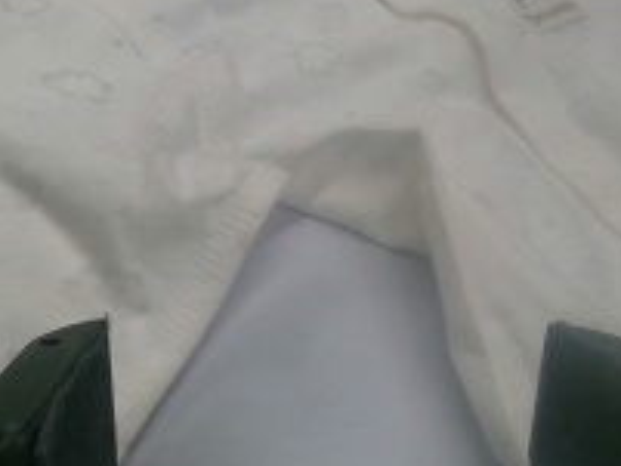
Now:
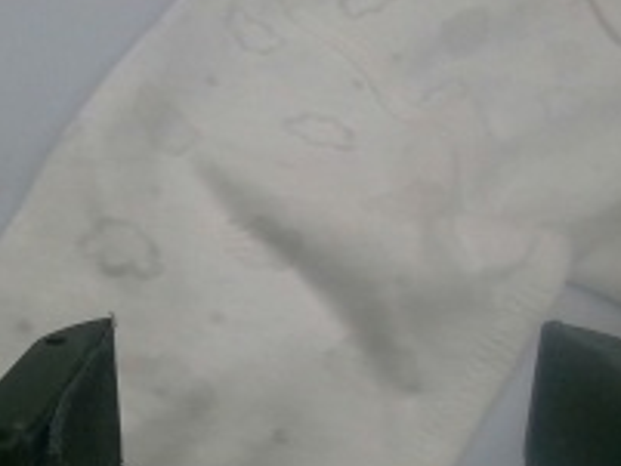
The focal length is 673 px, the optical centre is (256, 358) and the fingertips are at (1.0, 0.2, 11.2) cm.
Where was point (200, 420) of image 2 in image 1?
out of view
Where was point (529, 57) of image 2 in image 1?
[293, 16]
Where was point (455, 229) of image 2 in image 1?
[181, 166]
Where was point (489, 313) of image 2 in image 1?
[205, 236]
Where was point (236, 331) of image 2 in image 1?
out of view
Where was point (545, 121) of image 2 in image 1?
[296, 74]
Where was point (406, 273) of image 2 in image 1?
[129, 204]
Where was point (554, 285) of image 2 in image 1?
[264, 209]
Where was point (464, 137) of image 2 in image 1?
[215, 89]
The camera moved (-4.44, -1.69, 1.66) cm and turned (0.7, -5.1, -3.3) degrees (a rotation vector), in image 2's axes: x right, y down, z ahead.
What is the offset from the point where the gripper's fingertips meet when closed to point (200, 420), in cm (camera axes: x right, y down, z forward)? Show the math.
In image 1: out of view, so can't triangulate
Estimated depth: about 13.1 cm
Right of the camera = (x - centre x) * depth / focal length = (200 - 256) * 13.1 / 673 = -1.1 cm
Down from the camera = (y - centre y) * depth / focal length = (420 - 358) * 13.1 / 673 = 1.2 cm
From the fingertips = (right, down, depth) - fingertips = (-1.1, 1.2, 13.1) - (1.0, 0.2, 11.2) = (-2.1, 1.0, 1.9) cm
Between the fingers? no
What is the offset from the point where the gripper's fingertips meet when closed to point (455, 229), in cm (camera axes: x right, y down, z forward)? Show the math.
In image 1: (181, 166)
Lens distortion: small
With the camera's turn undone = (181, 166) rotated by (-0.7, 5.1, 3.3) degrees = (252, 174)
Disparity in x = 252 - 455 = -203 px
Pixels from centre = 252 - 256 = -4 px
Depth = (focal length * move right - pixels from centre * move ahead) / disparity = (673 * (-4.44) - (-4) * 1.66) / (-203) = (-2988.12 - (-6.64)) / (-203) = -2981.48 / (-203) = 14.7 cm
Right of the camera = (x - centre x) * depth / focal length = (455 - 256) * 14.7 / 673 = 4.3 cm
Down from the camera = (y - centre y) * depth / focal length = (229 - 358) * 14.7 / 673 = -2.8 cm
From the fingertips = (right, down, depth) - fingertips = (4.3, -2.8, 14.7) - (1.0, 0.2, 11.2) = (3.3, -3.0, 3.5) cm
Between the fingers? no
